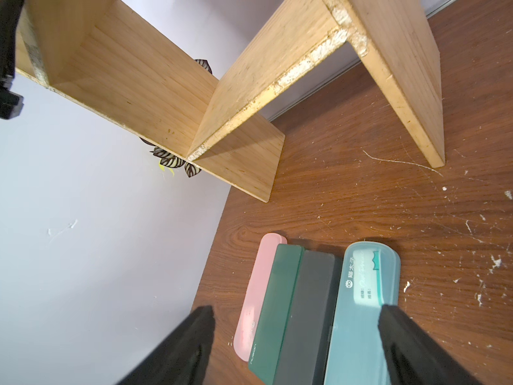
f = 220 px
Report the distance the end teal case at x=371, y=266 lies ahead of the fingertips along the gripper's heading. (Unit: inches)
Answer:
About 6.2 inches along the axis.
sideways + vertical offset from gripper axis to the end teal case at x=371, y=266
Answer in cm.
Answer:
The in-plane displacement from the gripper axis to the end teal case at x=371, y=266 amounts to 10.3 centimeters to the right and 11.6 centimeters down.
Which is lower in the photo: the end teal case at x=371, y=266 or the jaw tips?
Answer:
In the photo, the jaw tips appear lower than the end teal case at x=371, y=266.
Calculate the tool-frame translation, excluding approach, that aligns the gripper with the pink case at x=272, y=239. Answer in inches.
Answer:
Aligning the claw with the pink case at x=272, y=239 in the end effector's frame takes 1.6 inches to the left and 7.8 inches down.
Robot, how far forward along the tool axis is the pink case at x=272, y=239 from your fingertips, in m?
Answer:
0.318 meters more.
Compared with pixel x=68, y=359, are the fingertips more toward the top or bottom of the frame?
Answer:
The fingertips are nearer the top of the frame than pixel x=68, y=359.
